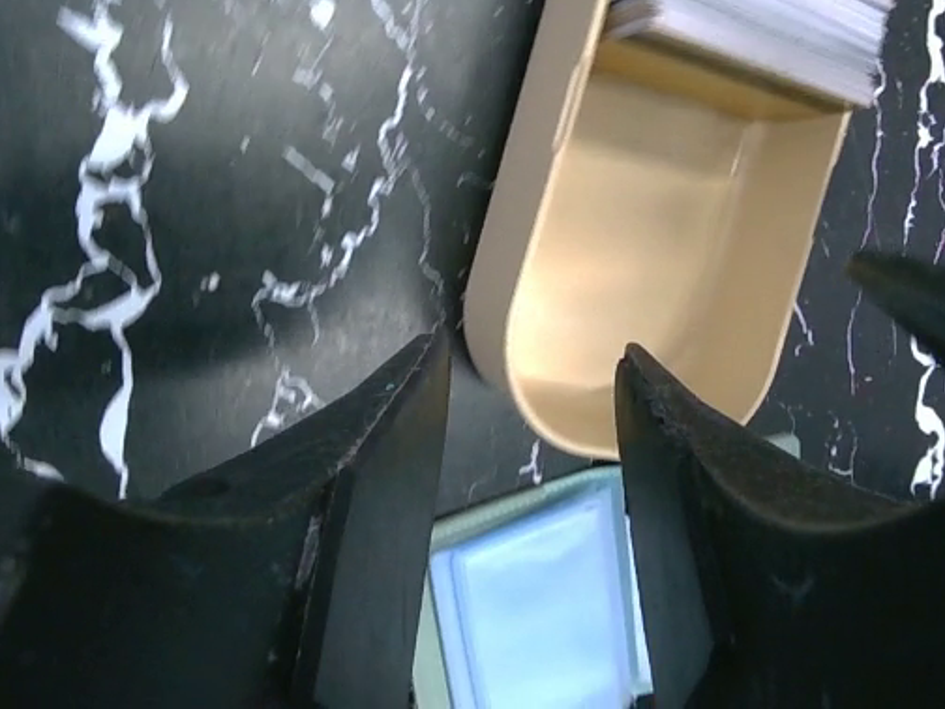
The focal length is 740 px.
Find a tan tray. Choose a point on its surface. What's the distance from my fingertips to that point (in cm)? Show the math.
Where the fingertips would meet: at (529, 358), depth ≈ 14.9 cm
Tan tray: at (660, 179), depth ≈ 26.1 cm
Ahead = object depth - fingertip depth = 26.1 - 14.9 = 11.2 cm
Right of the fingertips ≈ 4.5 cm
Down from the fingertips ≈ -4.9 cm
Distance = sqrt(ahead^2 + right^2 + down^2) = sqrt(11.2^2 + 4.5^2 + (-4.9)^2) = 13.0 cm
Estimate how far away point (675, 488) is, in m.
0.09
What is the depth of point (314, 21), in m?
0.21
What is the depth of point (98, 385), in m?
0.20
